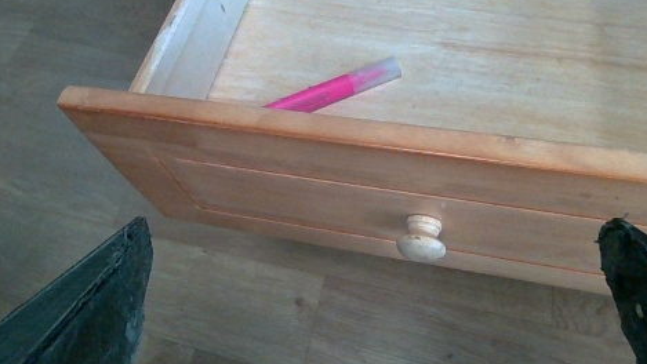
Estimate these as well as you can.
**Question:** Report the depth value at the pink marker at (334,88).
(1) 37.3cm
(2) 78.9cm
**Answer:** (1) 37.3cm

**Question:** Report the depth value at the drawer at (458,179).
(1) 24.2cm
(2) 11.7cm
**Answer:** (1) 24.2cm

**Question:** Are you pointing at the pink marker at (334,88) closely enough that the miss is under 4.3cm?
(1) No
(2) Yes
**Answer:** (1) No

**Question:** Relative to the gripper, how far over to the left or right is the drawer at (458,179)?
(1) 5.2cm to the right
(2) 5.2cm to the left
**Answer:** (1) 5.2cm to the right

